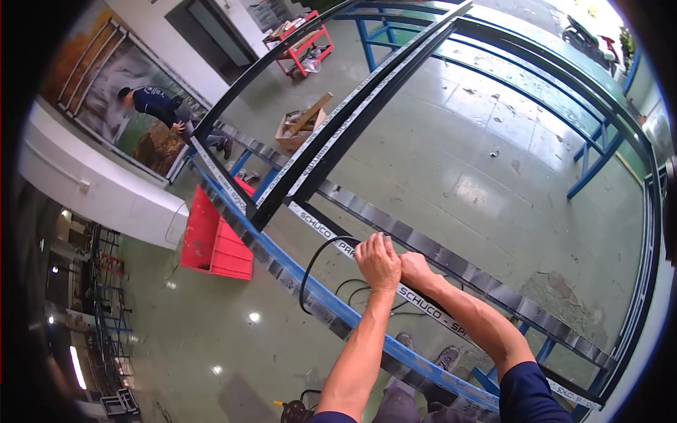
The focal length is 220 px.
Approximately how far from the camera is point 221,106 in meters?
1.120

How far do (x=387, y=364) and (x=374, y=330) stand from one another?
187 millimetres

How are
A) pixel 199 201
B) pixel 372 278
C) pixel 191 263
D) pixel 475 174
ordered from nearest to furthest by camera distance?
pixel 372 278 → pixel 475 174 → pixel 191 263 → pixel 199 201

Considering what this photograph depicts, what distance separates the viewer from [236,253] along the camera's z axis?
58.08 inches

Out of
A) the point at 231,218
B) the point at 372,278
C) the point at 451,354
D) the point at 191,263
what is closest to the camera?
the point at 372,278

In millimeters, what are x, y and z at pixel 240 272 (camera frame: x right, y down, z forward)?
(-845, 472, 1486)

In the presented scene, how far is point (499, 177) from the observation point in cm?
126.3

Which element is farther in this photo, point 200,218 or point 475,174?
point 200,218

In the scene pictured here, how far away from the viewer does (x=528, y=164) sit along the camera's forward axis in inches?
46.32

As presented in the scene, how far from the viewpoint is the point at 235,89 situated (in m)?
1.122

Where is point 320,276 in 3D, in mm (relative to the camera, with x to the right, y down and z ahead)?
(-193, 434, 1395)

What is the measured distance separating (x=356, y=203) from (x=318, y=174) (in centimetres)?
15.4

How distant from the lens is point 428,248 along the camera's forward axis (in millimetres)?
510

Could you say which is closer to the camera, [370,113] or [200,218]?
[370,113]

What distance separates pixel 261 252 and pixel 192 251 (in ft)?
4.436

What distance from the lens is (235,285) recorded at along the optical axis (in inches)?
60.20

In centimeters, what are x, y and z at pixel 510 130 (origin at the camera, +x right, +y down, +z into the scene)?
(129.8, -65.5, 129.6)

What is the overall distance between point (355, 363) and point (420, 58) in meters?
1.036

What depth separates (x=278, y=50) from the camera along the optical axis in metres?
1.161

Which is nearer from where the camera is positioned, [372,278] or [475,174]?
[372,278]

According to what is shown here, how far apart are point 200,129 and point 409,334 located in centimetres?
179.1

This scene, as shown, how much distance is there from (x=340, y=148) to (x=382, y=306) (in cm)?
48.6

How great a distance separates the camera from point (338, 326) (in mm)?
511
